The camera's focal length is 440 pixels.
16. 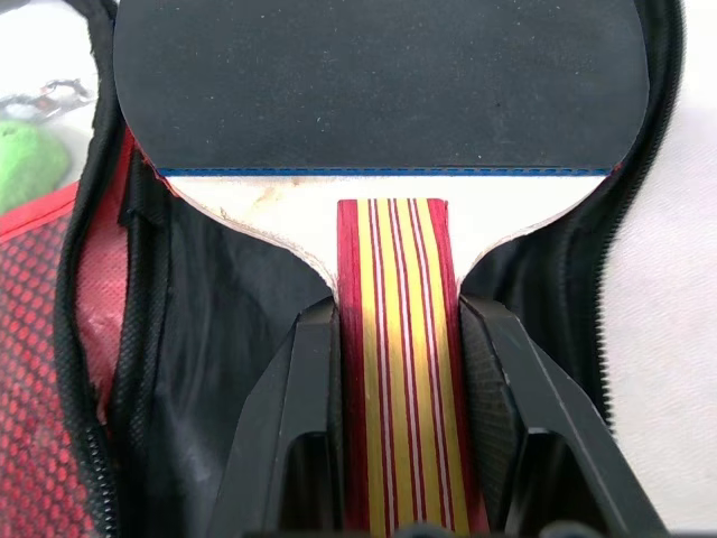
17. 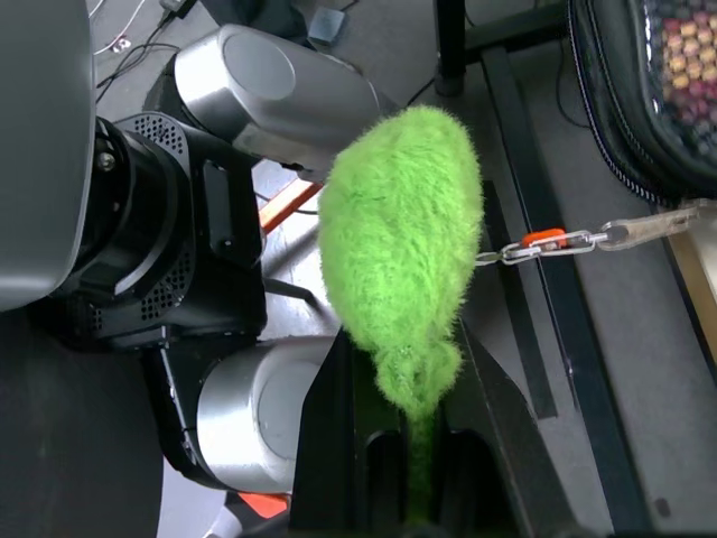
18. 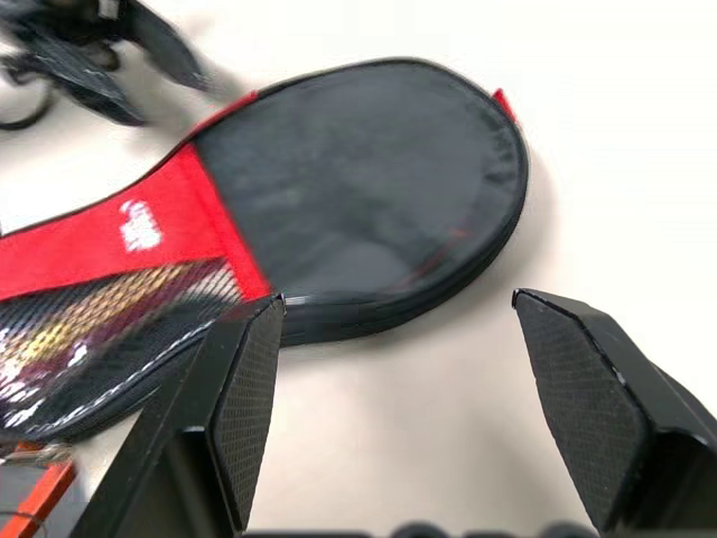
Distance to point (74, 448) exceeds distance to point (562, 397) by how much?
9.9 cm.
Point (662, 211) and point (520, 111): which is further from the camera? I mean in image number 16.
Point (662, 211).
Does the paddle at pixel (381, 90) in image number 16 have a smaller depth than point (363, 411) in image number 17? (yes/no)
No.
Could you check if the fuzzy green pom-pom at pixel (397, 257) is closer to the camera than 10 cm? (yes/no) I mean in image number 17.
Yes.
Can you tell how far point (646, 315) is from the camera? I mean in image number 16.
12.3 cm.
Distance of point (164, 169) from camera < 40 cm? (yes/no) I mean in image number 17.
Yes.
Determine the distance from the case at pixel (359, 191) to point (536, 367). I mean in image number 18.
14.6 cm.
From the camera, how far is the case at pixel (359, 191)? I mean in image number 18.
22.2 cm.
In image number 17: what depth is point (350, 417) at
6.3 cm.
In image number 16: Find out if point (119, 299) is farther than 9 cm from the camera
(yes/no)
Yes.
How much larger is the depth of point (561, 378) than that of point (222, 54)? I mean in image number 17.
52.9 cm.
